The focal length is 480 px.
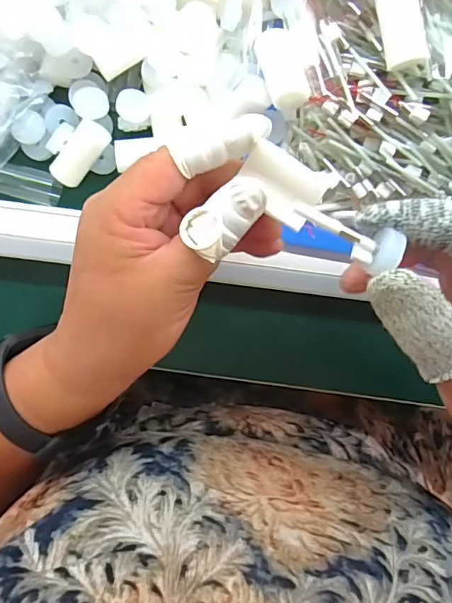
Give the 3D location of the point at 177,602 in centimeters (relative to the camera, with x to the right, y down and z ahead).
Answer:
(-2.0, 12.3, 20.5)

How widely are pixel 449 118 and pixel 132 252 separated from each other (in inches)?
7.65

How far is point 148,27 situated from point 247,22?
0.059 m

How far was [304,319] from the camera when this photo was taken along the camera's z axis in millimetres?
350

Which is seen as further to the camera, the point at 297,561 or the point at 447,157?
the point at 447,157

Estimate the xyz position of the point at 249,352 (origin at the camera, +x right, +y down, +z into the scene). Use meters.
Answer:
(0.018, 0.037, 0.357)

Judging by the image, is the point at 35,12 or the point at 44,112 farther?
the point at 44,112

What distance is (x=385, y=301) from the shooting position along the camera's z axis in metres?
0.186

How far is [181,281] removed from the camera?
215 mm

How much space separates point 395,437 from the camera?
41.7 centimetres

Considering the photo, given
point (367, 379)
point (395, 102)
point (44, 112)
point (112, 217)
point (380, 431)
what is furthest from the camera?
point (380, 431)

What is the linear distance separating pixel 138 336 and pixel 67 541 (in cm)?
9.4

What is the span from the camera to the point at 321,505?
0.251 m

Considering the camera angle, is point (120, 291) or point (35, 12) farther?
point (35, 12)

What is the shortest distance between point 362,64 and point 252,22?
0.228 ft

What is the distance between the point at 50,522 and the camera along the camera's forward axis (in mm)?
228

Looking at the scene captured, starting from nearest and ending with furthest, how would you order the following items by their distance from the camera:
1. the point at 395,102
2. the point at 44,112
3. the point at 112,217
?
the point at 112,217
the point at 395,102
the point at 44,112

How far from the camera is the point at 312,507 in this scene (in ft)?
0.816

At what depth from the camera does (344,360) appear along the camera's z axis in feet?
1.133

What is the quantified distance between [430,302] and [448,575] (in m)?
0.140

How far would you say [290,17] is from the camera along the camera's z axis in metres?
0.259

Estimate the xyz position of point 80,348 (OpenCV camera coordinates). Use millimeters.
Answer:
(-66, 21, 223)

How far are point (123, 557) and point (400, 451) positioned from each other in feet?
0.915
